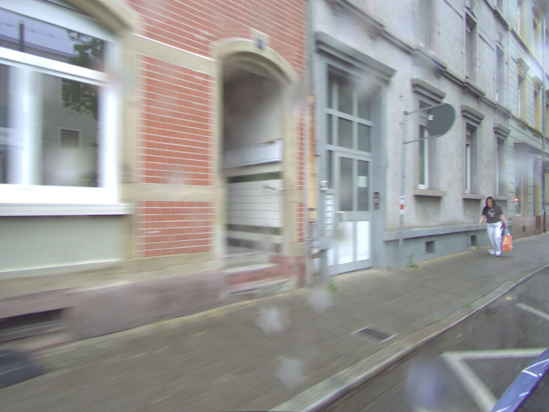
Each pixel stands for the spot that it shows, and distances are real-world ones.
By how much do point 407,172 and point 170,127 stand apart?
5.73 meters

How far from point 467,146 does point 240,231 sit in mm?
7989

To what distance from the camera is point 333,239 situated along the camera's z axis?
5.74m

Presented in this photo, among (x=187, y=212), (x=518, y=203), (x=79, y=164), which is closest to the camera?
(x=79, y=164)

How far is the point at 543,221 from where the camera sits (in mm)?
17143

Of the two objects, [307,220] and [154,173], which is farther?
[307,220]

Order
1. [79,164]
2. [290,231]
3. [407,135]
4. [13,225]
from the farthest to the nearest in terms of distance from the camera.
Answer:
[407,135] > [290,231] > [79,164] > [13,225]

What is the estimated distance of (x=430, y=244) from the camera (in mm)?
8789

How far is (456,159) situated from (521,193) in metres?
8.55

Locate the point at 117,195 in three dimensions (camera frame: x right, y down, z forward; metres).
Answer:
(-1.72, -0.11, 3.66)

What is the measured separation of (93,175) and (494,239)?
10348 mm

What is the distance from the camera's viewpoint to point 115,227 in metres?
3.48

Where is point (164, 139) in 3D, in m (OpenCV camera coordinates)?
(-1.25, -0.73, 3.83)

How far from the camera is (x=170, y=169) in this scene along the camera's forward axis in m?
3.88

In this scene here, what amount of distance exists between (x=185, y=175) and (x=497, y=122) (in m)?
12.3

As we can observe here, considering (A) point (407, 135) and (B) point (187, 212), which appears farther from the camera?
(A) point (407, 135)

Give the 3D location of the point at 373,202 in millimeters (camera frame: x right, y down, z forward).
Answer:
(2061, -79, 7179)

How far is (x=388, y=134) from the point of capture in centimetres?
720

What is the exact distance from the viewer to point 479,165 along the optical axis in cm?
1106

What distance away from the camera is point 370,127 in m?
7.30

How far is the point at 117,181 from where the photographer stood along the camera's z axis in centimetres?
367

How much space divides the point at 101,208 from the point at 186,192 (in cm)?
98

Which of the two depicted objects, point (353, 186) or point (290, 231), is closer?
point (290, 231)
